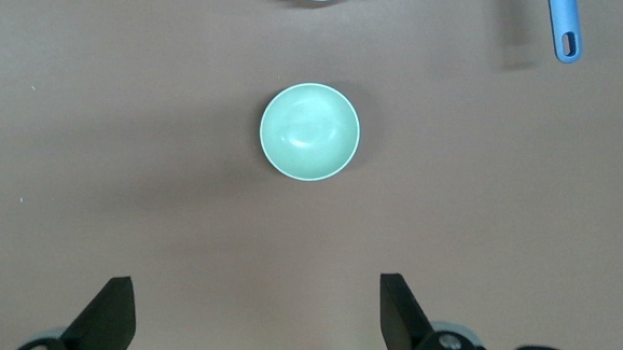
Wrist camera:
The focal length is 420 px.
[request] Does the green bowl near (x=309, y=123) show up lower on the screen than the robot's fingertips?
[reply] no
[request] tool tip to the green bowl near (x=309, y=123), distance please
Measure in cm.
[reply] approximately 44.9 cm
